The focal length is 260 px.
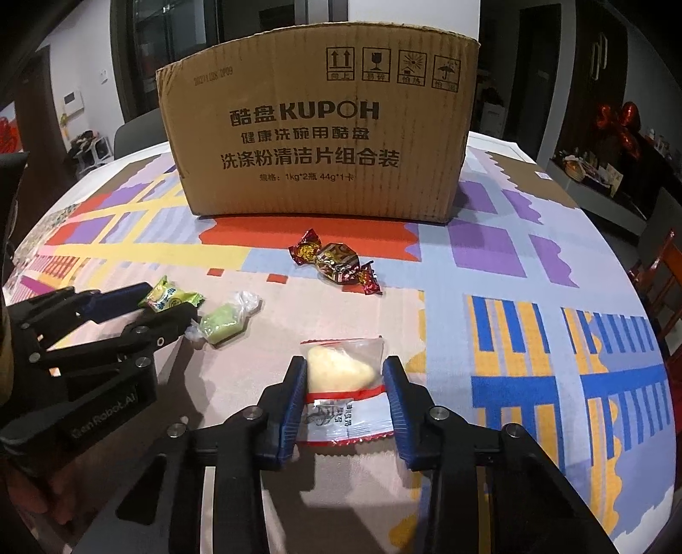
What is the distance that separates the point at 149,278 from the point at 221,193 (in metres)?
0.095

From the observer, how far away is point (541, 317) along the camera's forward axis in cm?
14.5

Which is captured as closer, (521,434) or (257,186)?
(521,434)

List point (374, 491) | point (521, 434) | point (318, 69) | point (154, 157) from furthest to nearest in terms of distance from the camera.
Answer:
point (154, 157) > point (318, 69) > point (374, 491) > point (521, 434)

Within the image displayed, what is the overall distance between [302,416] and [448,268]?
135 mm

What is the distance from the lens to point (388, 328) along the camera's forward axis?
14.5 cm

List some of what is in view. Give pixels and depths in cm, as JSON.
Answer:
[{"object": "brown cardboard box", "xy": [320, 141], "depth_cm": 15.8}, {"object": "red-gold wrapped candy", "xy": [337, 262], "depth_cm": 15.6}, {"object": "yellow pastry", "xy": [341, 371], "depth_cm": 11.7}]

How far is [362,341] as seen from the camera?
0.431ft

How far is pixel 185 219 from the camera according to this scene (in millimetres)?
225

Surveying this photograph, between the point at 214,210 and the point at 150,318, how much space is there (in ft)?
0.442

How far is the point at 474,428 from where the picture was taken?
0.071 metres

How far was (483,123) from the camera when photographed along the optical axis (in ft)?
8.041

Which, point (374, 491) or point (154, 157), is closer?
point (374, 491)

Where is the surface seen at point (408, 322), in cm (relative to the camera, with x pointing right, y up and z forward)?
(3.6, -1.7, 14.7)

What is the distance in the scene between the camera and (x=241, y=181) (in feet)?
0.612

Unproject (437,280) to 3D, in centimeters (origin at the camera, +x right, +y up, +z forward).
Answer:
(6.1, 0.8, 16.7)

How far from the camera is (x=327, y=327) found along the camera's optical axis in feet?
0.479

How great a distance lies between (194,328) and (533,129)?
310.2 cm
